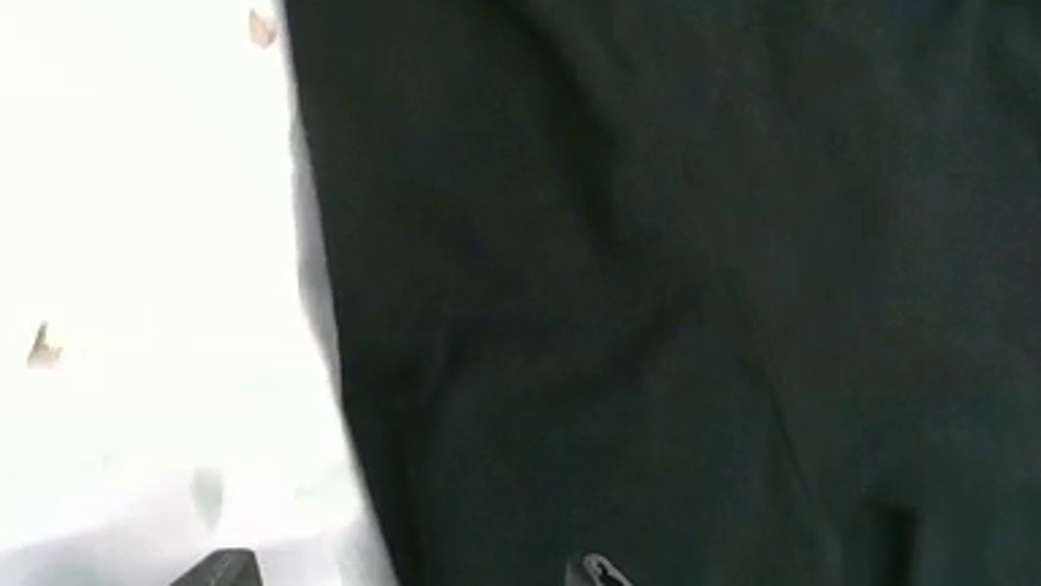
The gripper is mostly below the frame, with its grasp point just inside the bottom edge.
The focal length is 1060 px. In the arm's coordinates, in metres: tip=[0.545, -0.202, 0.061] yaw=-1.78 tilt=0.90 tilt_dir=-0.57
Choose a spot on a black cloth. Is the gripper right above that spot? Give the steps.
Black cloth: pixel (765, 90)
Going straight down, the gripper lands at: (313, 530)
Error right in the picture: about 0.094 m
Error up in the picture: about 0.087 m
Picture right, in the arm's axes = (cos(yaw), sin(yaw)) = (cos(-1.78), sin(-1.78)) = (-0.208, -0.978)
Picture up, in the arm's axes = (-sin(yaw), cos(yaw)) = (0.978, -0.208)
Move = error right * picture right + error up * picture up = 0.094 * (-0.208, -0.978) + 0.087 * (0.978, -0.208) = (0.066, -0.110) m
Target = tip + move = (0.545, -0.202) + (0.066, -0.110) = (0.611, -0.312) m
Distance to move = sqrt(0.066^2 + (-0.110)^2) = 0.128 m
Lined up (within 0.02 m)? 0.128 >= 0.02, so no
